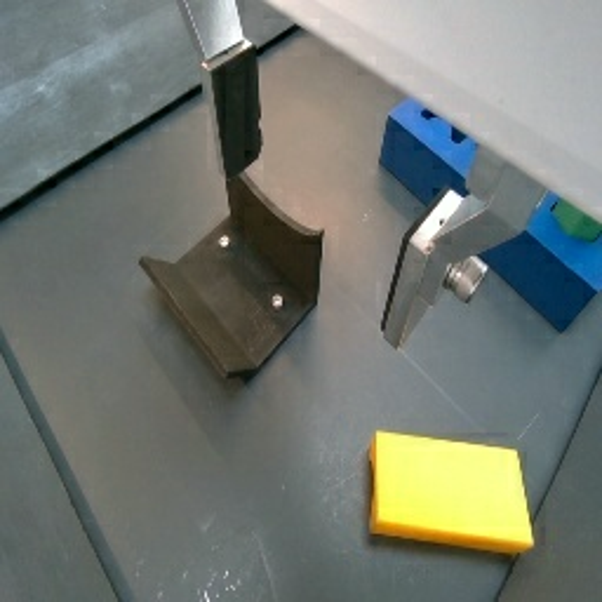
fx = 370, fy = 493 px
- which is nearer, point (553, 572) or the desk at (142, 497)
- point (553, 572)
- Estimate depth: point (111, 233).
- 38.0 centimetres
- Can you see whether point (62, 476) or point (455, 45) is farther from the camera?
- point (62, 476)
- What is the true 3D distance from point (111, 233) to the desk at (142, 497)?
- 21.1 centimetres
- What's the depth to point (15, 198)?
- 38.3 centimetres
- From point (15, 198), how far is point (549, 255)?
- 52.1 centimetres
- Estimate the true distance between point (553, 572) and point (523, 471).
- 6.0 centimetres
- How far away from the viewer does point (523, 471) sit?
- 27.9 centimetres
